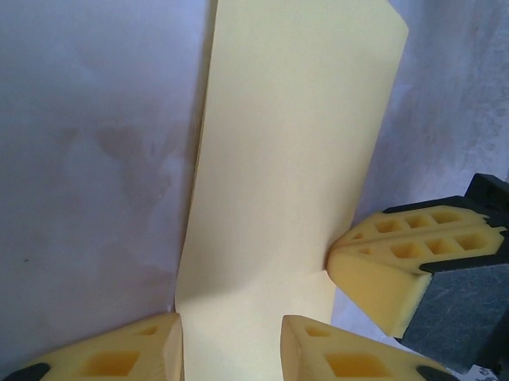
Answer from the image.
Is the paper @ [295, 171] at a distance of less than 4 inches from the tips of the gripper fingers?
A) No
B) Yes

B

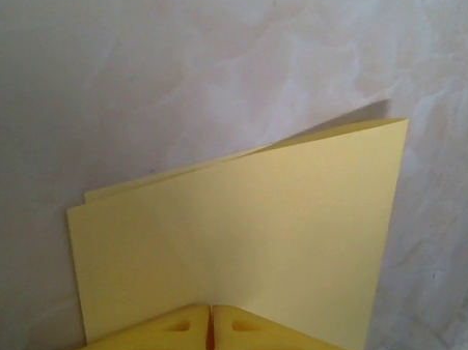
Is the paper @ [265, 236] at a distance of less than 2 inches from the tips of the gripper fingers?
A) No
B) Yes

B

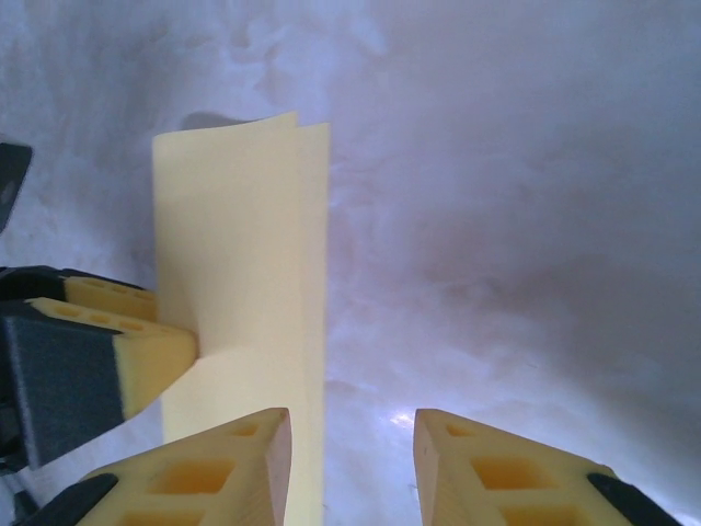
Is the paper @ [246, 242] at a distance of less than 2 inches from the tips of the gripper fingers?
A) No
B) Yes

A

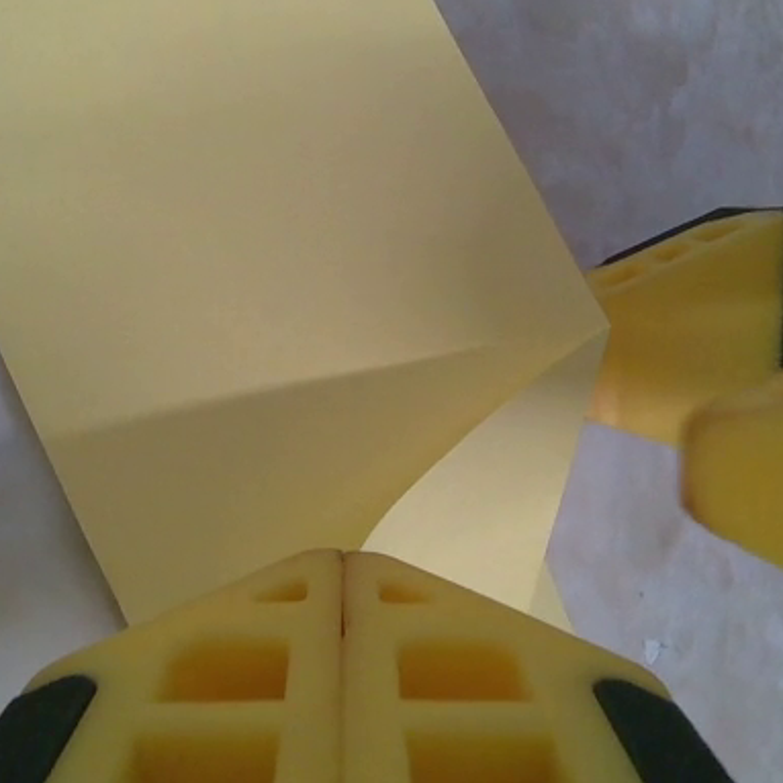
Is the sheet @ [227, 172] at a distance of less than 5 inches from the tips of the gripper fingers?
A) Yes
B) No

A

